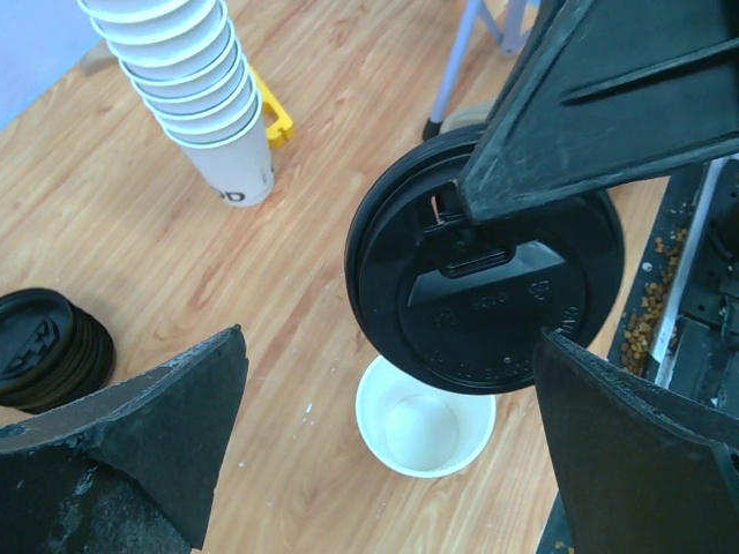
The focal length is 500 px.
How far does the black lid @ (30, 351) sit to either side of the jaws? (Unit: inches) It's 11.0 in to the left.
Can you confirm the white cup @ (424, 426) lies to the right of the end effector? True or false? True
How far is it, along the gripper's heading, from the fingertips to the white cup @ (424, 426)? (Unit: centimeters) Roughly 8.8 cm ahead of the tips.
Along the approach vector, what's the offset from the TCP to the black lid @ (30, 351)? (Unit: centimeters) Close to 11.6 cm.
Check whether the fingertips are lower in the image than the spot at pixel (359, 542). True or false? False.
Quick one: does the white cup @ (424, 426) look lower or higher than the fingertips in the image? In the image, the white cup @ (424, 426) appears lower than the fingertips.
